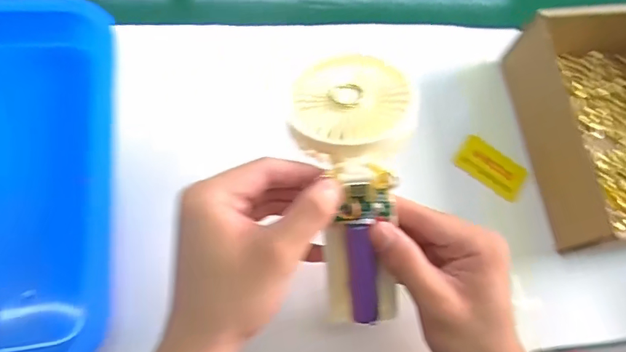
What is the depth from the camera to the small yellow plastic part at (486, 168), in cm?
43.6
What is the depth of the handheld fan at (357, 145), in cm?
31.0
